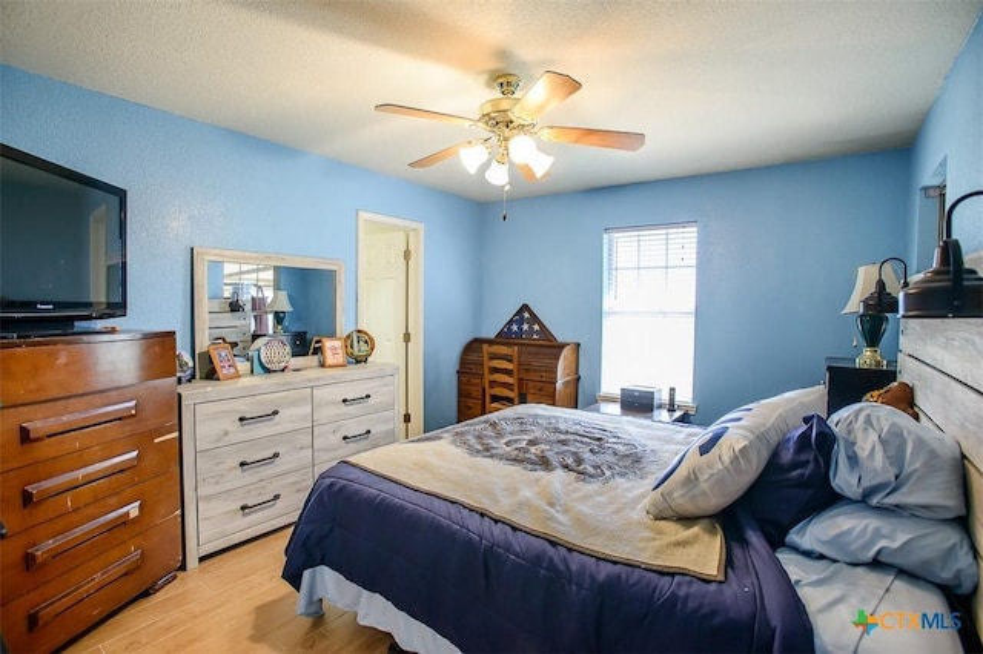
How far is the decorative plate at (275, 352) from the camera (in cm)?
309.4
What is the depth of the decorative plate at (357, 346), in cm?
351.0
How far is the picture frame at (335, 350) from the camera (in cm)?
338.5
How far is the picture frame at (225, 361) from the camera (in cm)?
276.8
